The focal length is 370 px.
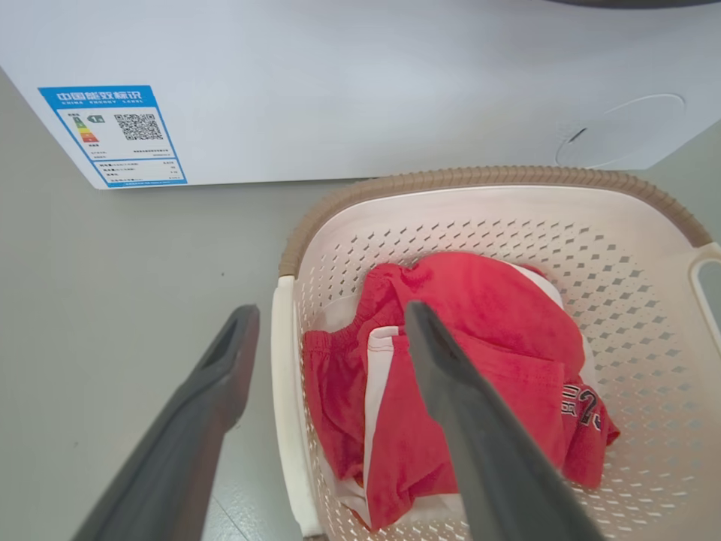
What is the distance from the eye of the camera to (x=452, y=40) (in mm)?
219

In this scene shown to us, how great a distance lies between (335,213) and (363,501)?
0.192 metres

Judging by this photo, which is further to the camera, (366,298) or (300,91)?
(366,298)

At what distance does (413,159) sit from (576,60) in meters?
0.139

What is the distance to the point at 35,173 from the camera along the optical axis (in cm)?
31.6

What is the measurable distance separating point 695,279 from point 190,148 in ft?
1.219

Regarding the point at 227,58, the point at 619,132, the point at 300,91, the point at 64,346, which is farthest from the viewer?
the point at 619,132

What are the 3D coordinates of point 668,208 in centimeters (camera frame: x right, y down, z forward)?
(20.5, -4.1, 25.0)

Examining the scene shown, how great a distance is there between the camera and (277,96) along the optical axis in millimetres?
240

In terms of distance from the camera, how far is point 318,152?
0.307 metres

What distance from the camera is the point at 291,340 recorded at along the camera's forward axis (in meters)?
0.169

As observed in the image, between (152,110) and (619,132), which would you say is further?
(619,132)

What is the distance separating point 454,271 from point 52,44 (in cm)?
28.6

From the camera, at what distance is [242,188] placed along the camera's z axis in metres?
0.347

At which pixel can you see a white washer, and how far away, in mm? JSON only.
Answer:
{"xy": [346, 82], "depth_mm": 239}

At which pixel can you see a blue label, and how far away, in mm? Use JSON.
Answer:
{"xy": [114, 134], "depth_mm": 246}

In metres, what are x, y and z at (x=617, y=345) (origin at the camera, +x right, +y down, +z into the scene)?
(0.207, 0.060, 0.306)

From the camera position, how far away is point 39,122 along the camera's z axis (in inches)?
13.02

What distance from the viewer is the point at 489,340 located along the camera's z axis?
27.6 cm
